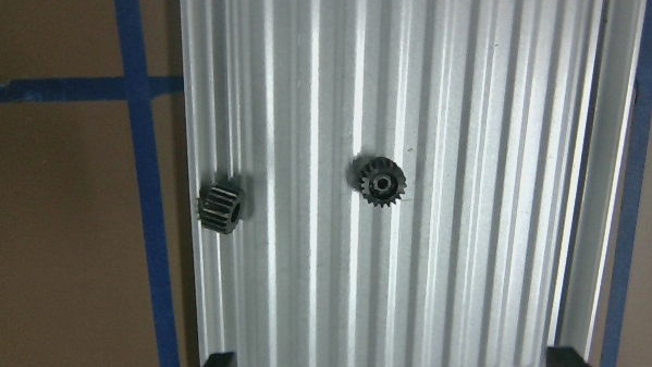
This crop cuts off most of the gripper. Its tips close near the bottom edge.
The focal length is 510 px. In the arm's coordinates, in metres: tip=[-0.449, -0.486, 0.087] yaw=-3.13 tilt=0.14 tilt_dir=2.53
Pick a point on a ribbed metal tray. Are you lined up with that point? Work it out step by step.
Ribbed metal tray: pixel (490, 134)
Spot straight below the gripper: (352, 258)
Error right in the picture: about 0.068 m
Error up in the picture: about 0.060 m
Picture right, in the arm's axes = (cos(yaw), sin(yaw)) = (cos(-3.13), sin(-3.13)) = (-1.000, -0.012)
Picture up, in the arm's axes = (-sin(yaw), cos(yaw)) = (0.012, -1.000)
Move = error right * picture right + error up * picture up = 0.068 * (-1.000, -0.012) + 0.060 * (0.012, -1.000) = (-0.067, -0.061) m
Target = tip + move = (-0.449, -0.486) + (-0.067, -0.061) = (-0.516, -0.547) m
Distance to move = sqrt((-0.067)^2 + (-0.061)^2) = 0.091 m
Lined up (within 0.02 m)? 0.091 >= 0.02, so no
